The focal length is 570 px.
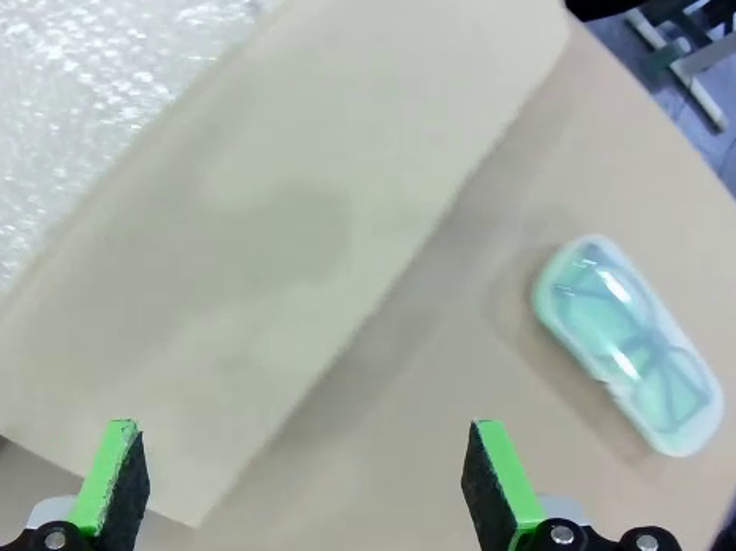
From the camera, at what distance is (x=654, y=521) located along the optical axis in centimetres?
33.3

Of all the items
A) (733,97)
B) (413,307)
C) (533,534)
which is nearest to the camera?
(533,534)

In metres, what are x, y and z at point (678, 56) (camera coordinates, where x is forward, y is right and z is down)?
(1.469, 0.945, -0.668)

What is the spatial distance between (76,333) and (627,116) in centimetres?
35.8

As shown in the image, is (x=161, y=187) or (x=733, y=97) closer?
(x=161, y=187)

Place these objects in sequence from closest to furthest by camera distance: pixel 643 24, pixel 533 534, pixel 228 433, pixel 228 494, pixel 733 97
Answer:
pixel 533 534, pixel 228 433, pixel 228 494, pixel 643 24, pixel 733 97

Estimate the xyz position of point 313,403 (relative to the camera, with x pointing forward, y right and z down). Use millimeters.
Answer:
(273, -26, 62)

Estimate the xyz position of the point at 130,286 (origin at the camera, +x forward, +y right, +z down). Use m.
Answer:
(0.176, -0.078, 0.003)

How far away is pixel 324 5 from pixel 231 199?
8.0cm

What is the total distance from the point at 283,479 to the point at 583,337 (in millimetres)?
180

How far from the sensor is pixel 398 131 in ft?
0.774

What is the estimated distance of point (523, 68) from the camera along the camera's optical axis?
289mm

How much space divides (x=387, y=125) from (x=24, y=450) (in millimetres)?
225

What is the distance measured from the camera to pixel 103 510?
0.097 m

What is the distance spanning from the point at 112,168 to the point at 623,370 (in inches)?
11.22

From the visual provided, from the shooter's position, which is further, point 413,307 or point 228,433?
point 413,307

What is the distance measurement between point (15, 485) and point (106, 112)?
0.611 ft

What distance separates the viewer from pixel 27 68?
23.7 cm

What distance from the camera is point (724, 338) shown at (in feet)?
1.207

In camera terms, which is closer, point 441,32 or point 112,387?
point 112,387

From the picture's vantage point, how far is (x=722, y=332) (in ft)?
1.208

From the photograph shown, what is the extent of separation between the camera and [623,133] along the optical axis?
0.354m

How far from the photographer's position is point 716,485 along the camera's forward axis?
1.165ft
